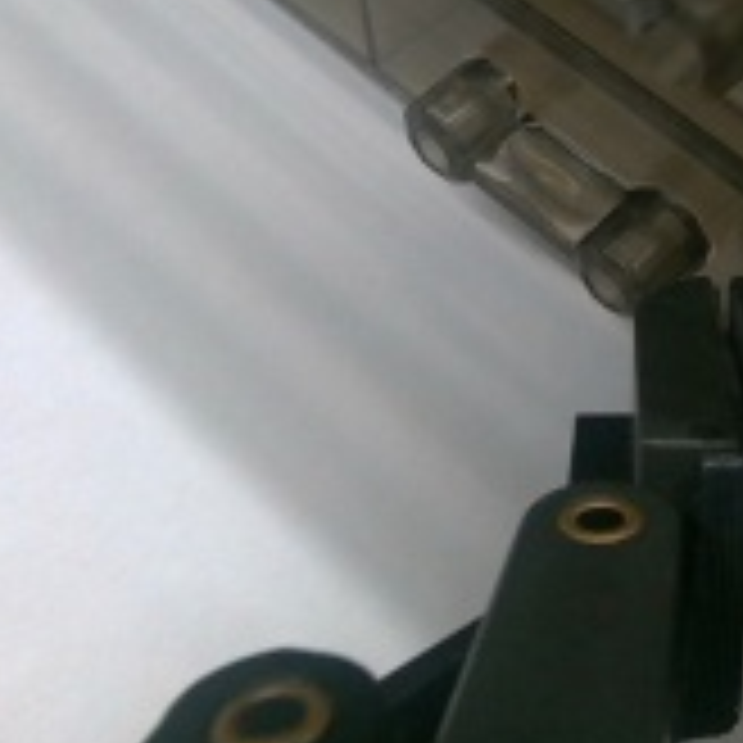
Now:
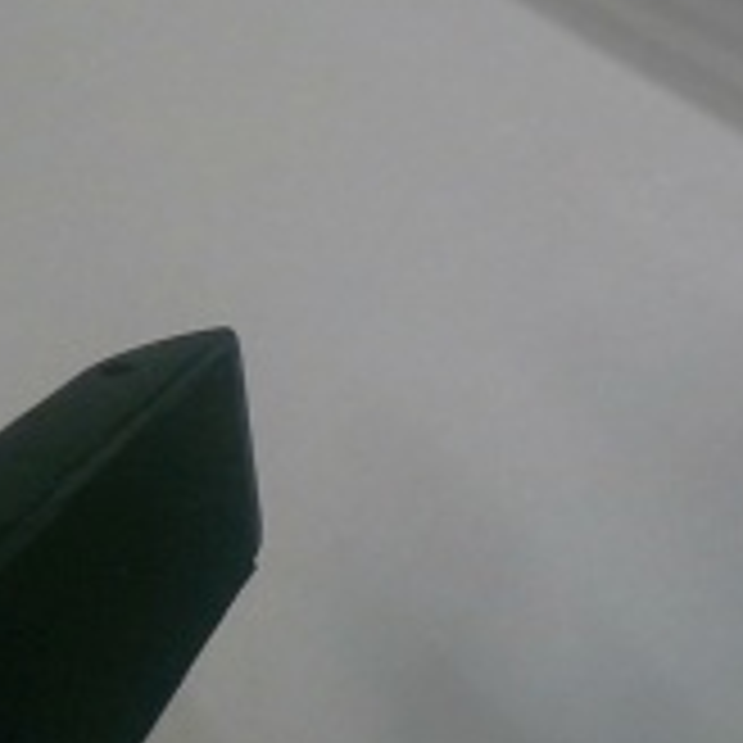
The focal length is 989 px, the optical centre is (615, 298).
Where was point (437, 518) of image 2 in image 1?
out of view
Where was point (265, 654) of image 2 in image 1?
out of view
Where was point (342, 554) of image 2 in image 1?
out of view
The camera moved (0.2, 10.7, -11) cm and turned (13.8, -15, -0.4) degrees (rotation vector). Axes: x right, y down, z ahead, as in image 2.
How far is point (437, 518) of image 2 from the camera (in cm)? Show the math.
In image 1: out of view, so can't triangulate
Depth ≈ 13.9 cm
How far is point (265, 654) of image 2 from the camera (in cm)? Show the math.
In image 1: out of view, so can't triangulate
Depth ≈ 12.8 cm
